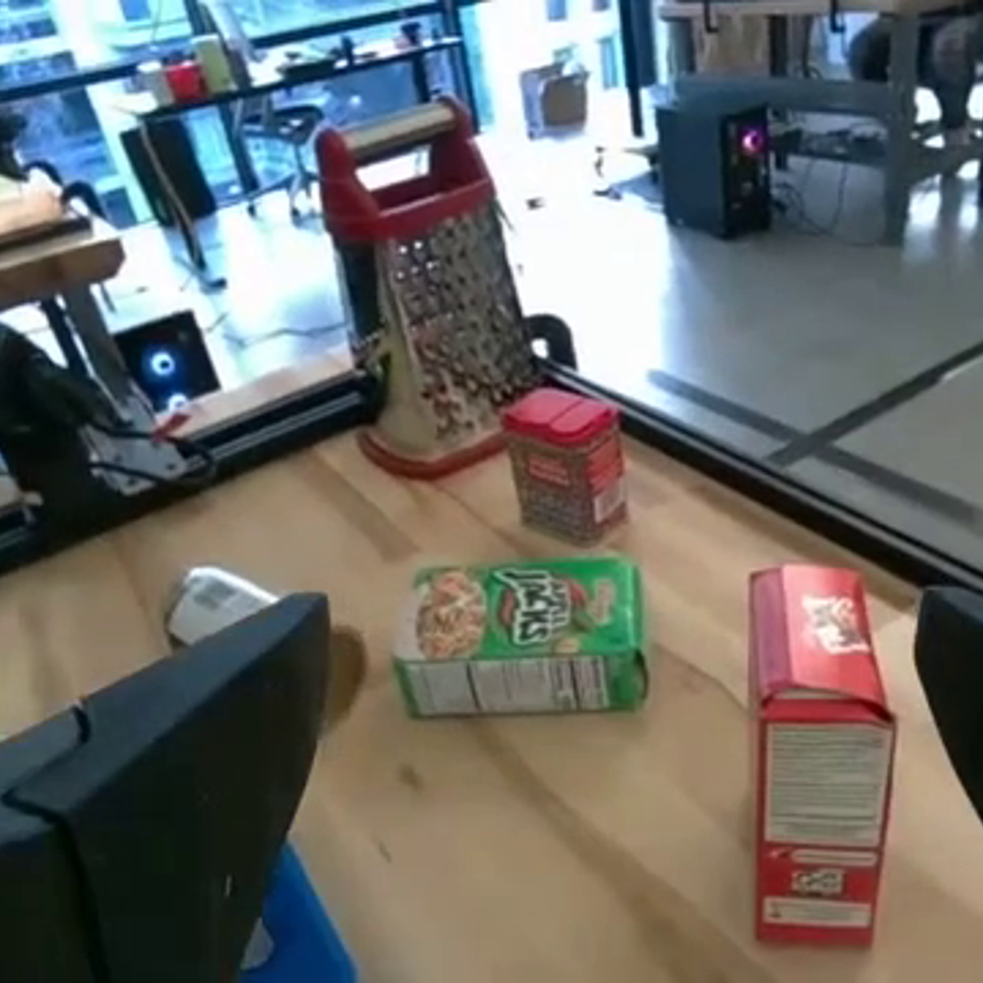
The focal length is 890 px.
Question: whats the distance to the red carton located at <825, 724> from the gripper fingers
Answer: 7 in

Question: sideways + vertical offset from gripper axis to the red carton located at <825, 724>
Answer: right: 3 in / down: 4 in

